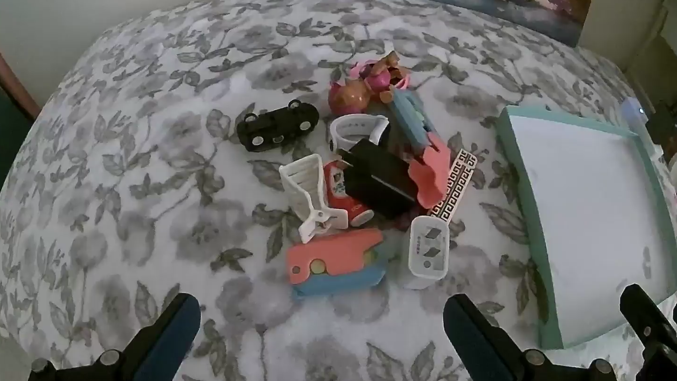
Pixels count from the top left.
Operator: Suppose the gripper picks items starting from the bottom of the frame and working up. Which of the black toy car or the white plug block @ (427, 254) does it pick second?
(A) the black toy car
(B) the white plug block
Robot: A
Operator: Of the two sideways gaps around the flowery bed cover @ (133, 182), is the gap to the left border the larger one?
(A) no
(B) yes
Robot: A
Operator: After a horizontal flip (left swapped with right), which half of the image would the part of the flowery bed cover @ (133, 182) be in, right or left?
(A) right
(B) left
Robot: A
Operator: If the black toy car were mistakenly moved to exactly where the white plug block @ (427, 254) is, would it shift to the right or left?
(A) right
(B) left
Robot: A
